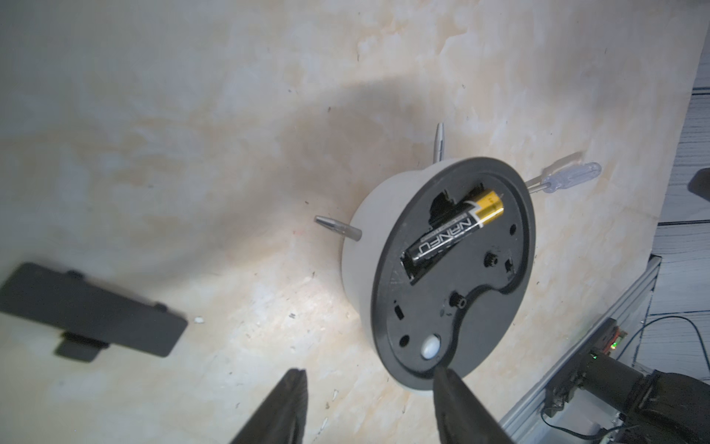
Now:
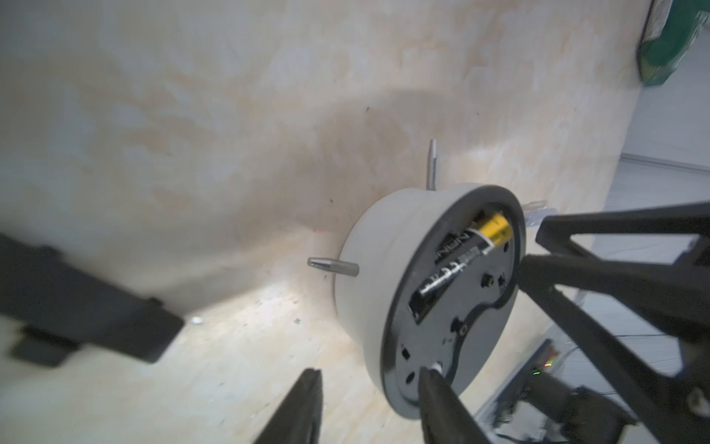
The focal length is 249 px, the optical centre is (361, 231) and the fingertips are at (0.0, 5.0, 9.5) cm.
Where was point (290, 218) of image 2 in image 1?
[268, 224]
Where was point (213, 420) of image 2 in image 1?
[229, 404]
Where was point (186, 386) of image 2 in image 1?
[200, 375]
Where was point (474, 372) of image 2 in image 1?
[484, 355]
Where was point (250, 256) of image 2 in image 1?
[236, 262]
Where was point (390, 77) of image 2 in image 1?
[349, 72]
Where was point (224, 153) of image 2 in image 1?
[196, 176]
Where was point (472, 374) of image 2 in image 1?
[481, 357]
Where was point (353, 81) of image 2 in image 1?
[308, 86]
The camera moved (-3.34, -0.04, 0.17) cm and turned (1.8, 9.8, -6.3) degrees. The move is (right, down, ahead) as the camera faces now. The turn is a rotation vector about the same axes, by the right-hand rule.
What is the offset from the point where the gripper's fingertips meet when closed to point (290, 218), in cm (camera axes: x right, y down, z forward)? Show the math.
Match in image 1: (268, 224)
Lens distortion: small
With the camera's turn undone = (268, 224) rotated by (-1.8, -9.8, 6.3) degrees = (217, 218)
Disparity in x = 217 - 290 = -73 px
Pixels from centre = 217 - 361 = -144 px
Depth = (focal length · move right - pixels from centre · move ahead) / disparity = (249 · (-3.34) - (-144) · 0.17) / (-73) = (-831.66 - (-24.48)) / (-73) = -807.18 / (-73) = 11.1 cm
Right of the camera = (x - centre x) · depth / focal length = (290 - 361) · 11.1 / 249 = -3.2 cm
Down from the camera = (y - centre y) · depth / focal length = (218 - 231) · 11.1 / 249 = -0.6 cm
From the fingertips = (right, down, depth) - fingertips = (-3.2, -0.6, 11.1) - (0.0, 5.0, 9.5) = (-3.2, -5.6, 1.6) cm
Between the fingers? no
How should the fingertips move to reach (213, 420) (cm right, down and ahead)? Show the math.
Match in image 1: (229, 404)
Lens distortion: small
With the camera's turn undone = (229, 404) rotated by (-1.8, -9.8, 6.3) degrees = (142, 418)
Disparity in x = 142 - 213 = -71 px
Pixels from centre = 142 - 361 = -219 px
Depth = (focal length · move right - pixels from centre · move ahead) / disparity = (249 · (-3.34) - (-219) · 0.17) / (-71) = (-831.66 - (-37.23)) / (-71) = -794.43 / (-71) = 11.2 cm
Right of the camera ≈ -6.7 cm
Down from the camera ≈ 8.0 cm
From the fingertips = (right, down, depth) - fingertips = (-6.7, 8.0, 11.2) - (0.0, 5.0, 9.5) = (-6.7, 3.0, 1.7) cm
Between the fingers? no
